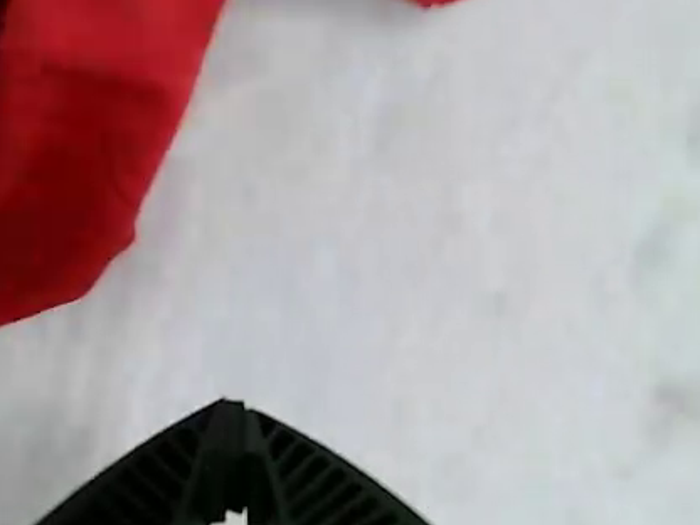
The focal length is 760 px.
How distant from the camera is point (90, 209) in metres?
0.139

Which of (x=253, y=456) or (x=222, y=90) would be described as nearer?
(x=253, y=456)

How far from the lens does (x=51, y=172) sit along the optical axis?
13.2 cm

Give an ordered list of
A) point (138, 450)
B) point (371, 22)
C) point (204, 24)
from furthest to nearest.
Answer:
point (371, 22)
point (204, 24)
point (138, 450)

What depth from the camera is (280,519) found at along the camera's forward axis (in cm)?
9.8

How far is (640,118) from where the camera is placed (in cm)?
16.9

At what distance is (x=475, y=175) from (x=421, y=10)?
1.40 inches

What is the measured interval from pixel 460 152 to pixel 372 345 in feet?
0.153

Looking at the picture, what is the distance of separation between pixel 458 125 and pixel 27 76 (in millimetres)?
87

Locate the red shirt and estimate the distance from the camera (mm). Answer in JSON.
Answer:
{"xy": [83, 135], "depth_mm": 130}

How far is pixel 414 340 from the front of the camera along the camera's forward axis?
0.569ft

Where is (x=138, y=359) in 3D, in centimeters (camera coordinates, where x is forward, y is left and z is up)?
(17.0, 4.8, -2.2)

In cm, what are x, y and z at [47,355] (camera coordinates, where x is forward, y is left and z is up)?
(16.9, 6.9, -2.1)

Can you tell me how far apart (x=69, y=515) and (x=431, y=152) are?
107 mm

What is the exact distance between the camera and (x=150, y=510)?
98 mm

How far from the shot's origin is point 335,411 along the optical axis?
17.5 cm

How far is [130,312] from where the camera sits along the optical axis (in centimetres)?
16.8

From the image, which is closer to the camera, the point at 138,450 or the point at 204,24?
the point at 138,450
